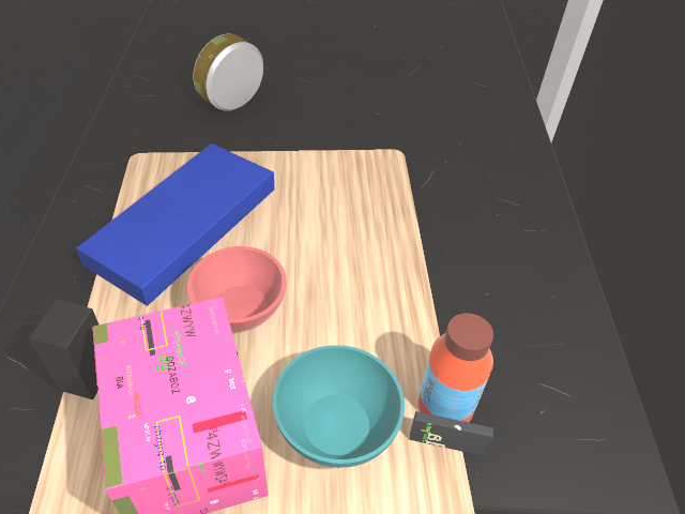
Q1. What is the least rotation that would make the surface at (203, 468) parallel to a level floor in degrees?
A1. 89

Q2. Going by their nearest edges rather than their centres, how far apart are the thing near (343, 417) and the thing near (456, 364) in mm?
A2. 19

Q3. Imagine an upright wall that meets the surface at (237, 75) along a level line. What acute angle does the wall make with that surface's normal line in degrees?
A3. 90

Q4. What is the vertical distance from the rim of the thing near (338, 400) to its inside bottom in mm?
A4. 37

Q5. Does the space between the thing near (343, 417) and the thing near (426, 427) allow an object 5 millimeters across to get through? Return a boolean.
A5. True

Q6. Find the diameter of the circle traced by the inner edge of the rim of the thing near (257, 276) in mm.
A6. 77

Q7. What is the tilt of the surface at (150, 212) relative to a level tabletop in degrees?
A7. 0

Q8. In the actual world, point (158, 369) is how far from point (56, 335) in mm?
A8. 86

